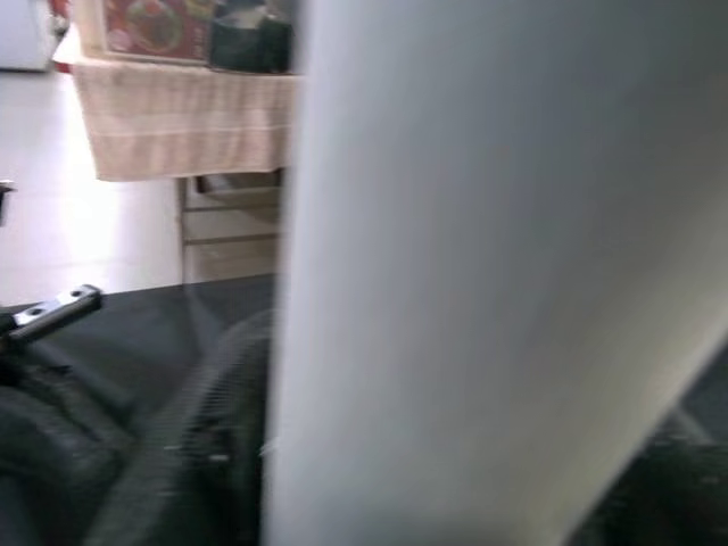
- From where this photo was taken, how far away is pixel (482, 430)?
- 0.055 meters.
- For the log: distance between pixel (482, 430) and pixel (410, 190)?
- 0.030 meters.
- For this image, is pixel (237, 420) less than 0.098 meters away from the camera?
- Yes.
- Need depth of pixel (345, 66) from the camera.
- 0.043 meters.
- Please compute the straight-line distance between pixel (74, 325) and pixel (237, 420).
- 0.219 meters.
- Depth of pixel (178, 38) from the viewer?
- 0.889 meters.
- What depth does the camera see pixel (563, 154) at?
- 0.041 meters.
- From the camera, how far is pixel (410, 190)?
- 0.045 meters.
